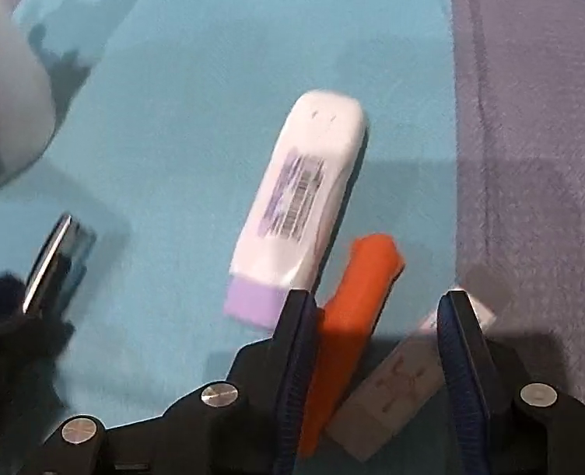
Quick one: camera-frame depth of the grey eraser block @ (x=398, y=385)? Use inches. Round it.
5 in
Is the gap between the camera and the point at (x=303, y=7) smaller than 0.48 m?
yes
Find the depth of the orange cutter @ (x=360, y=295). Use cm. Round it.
13 cm
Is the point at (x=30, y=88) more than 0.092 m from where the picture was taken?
yes
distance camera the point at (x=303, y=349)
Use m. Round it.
0.10 m
